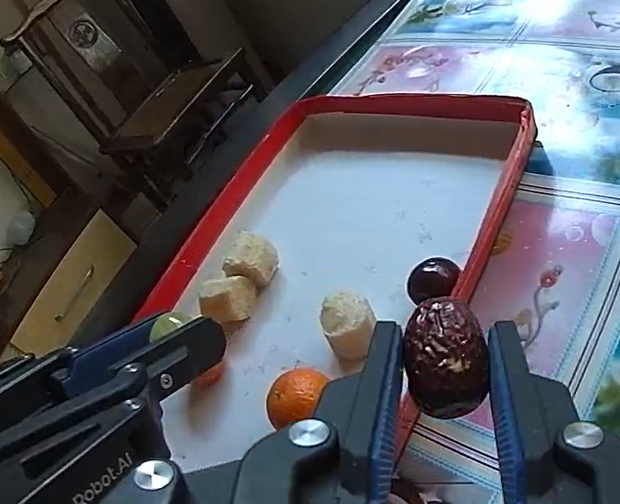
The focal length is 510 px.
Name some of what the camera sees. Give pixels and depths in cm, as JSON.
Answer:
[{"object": "wrinkled dark red date", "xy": [445, 368], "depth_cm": 10.6}]

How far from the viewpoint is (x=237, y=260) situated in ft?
1.025

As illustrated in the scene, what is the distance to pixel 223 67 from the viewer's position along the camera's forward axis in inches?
56.58

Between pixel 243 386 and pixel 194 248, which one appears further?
pixel 194 248

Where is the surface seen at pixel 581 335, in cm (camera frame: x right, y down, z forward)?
(11.9, 4.0, 20.4)

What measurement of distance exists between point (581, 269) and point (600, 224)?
29 millimetres

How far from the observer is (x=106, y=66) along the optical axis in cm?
153.0

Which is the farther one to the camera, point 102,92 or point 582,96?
point 102,92

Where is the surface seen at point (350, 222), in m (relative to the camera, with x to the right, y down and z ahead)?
(0.025, -0.019, 0.324)

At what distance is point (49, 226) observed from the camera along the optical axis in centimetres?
181.3

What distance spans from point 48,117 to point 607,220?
6.555ft

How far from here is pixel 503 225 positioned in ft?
0.868

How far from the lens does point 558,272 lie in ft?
0.753

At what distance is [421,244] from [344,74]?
0.243 m

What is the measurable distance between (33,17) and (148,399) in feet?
5.362

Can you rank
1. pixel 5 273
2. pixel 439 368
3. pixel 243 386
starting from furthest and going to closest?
1. pixel 5 273
2. pixel 243 386
3. pixel 439 368

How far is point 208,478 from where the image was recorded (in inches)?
3.15

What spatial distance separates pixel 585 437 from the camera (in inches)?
2.78
